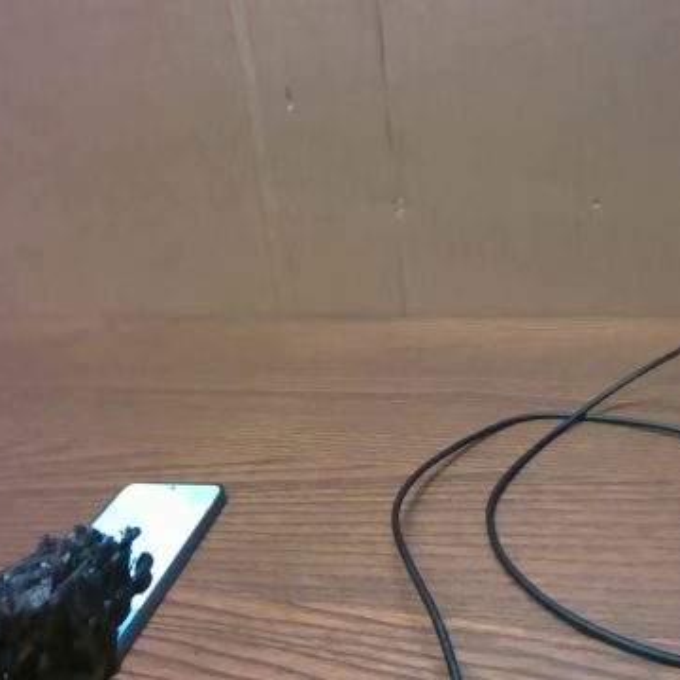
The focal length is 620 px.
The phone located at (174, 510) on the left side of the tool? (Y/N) Y
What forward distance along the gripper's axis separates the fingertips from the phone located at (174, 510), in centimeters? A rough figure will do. 24
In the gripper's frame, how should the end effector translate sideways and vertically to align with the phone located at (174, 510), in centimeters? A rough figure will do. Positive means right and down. (-16, 19)
